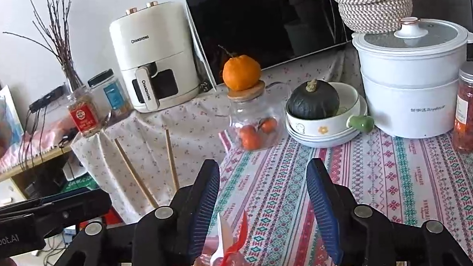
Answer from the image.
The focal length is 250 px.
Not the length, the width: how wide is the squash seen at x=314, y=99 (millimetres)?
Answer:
98 millimetres
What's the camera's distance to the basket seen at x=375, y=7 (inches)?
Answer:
15.4 inches
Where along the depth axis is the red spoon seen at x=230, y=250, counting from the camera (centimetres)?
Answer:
19.1 centimetres
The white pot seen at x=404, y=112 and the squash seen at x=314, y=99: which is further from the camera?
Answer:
The squash
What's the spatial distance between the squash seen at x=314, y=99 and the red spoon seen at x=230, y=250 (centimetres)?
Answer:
31.7 centimetres
